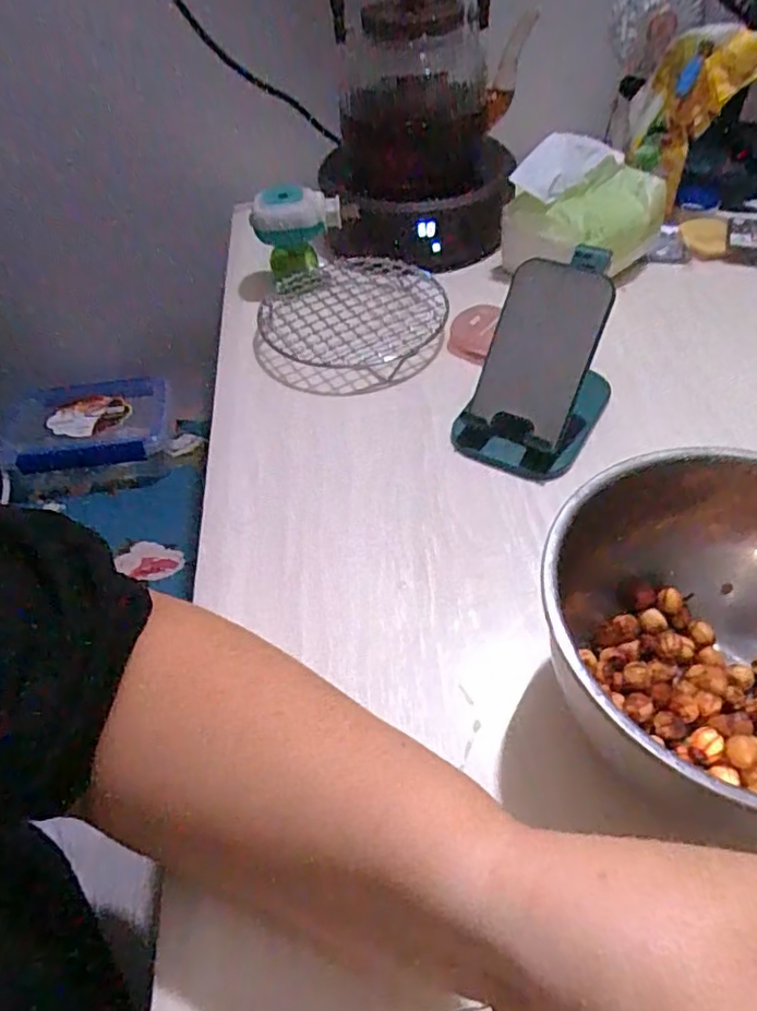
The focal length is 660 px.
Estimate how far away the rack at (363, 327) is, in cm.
56.2
